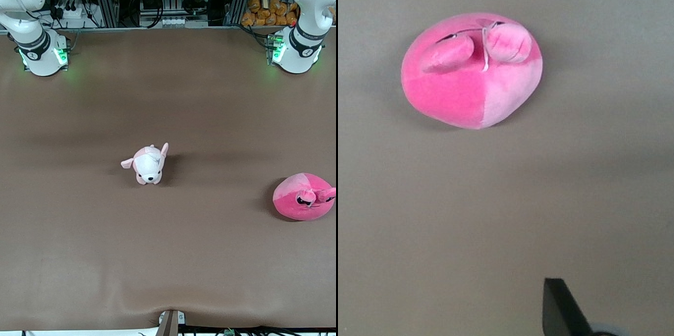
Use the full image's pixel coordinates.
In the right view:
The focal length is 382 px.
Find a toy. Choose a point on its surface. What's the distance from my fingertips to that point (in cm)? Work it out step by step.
Where the fingertips would meet: at (432, 302), depth ~ 16.4 cm
Toy: at (472, 69), depth ~ 42.9 cm
Ahead = object depth - fingertip depth = 42.9 - 16.4 = 26.5 cm
Right of the fingertips ~ 2.9 cm
Down from the fingertips ~ -16.3 cm
Total distance = sqrt(ahead**2 + right**2 + down**2) = sqrt(26.5**2 + 2.9**2 + (-16.3)**2) = 31.2 cm
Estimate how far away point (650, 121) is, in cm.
57.4
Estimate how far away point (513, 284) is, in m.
0.64
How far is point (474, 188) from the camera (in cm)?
60.7
